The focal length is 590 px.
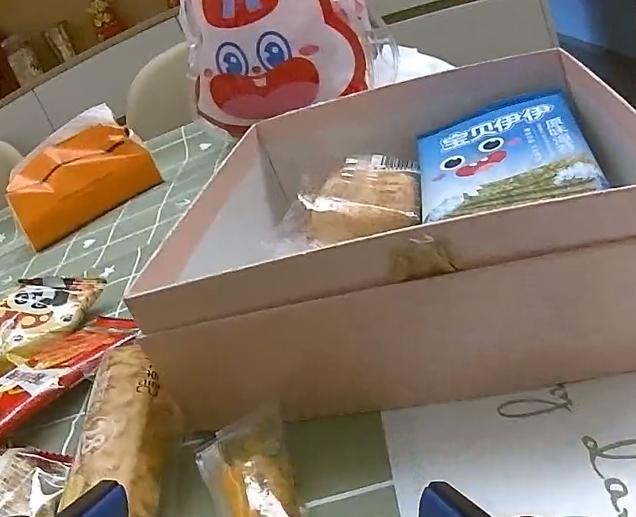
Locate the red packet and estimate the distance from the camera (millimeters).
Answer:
(27, 395), 262 millimeters

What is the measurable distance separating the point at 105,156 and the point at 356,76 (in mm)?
264

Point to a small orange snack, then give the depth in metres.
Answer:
[265, 506], 0.156 metres

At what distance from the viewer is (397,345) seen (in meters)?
0.190

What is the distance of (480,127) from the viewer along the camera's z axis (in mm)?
307

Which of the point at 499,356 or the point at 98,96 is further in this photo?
the point at 98,96

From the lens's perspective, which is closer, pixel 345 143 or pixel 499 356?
pixel 499 356

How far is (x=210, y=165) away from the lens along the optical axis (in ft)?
1.907

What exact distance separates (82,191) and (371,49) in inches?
12.30

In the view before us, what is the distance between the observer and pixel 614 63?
2853 millimetres

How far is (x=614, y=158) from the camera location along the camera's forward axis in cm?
23.6

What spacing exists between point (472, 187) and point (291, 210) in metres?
0.143

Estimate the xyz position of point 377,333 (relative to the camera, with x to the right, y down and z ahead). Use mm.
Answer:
(19, 24, 189)

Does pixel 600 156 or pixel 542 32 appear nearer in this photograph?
pixel 600 156

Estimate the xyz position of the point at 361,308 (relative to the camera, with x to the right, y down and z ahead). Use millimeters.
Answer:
(14, 16, 186)

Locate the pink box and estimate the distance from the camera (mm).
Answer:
[424,331], 186 mm

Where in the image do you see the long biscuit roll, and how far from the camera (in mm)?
(122, 450), 187 mm

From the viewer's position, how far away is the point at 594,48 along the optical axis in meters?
3.061

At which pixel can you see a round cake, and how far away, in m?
(360,200), 0.286 m

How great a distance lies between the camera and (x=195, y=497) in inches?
7.71

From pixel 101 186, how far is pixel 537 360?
0.497 m

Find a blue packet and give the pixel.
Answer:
(507, 156)

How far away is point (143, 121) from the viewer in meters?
1.137
